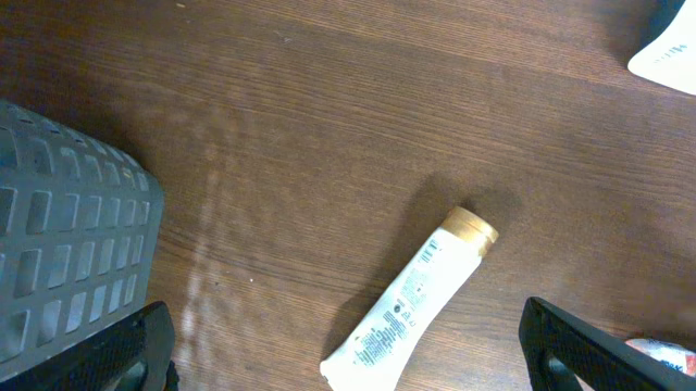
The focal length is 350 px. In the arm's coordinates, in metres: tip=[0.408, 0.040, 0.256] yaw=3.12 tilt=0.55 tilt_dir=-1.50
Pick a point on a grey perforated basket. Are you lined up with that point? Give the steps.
Grey perforated basket: pixel (65, 250)
Where the gripper would land: (363, 254)
Offset right in the picture ≈ -0.192 m
Offset up in the picture ≈ 0.010 m
Picture right, in the arm's axes = (cos(yaw), sin(yaw)) = (cos(3.12), sin(3.12)) = (-1.000, 0.022)
Picture up, in the arm's axes = (-sin(yaw), cos(yaw)) = (-0.022, -1.000)
Move = offset right × picture right + offset up × picture up = -0.192 × (-1.000, 0.022) + 0.010 × (-0.022, -1.000) = (0.192, -0.014) m
Target = tip + move = (0.408, 0.040) + (0.192, -0.014) = (0.600, 0.026) m
Length of the move = √(0.192² + (-0.014)²) = 0.193 m
Lined up (within 0.02 m)? 0.193 ≥ 0.02, so no
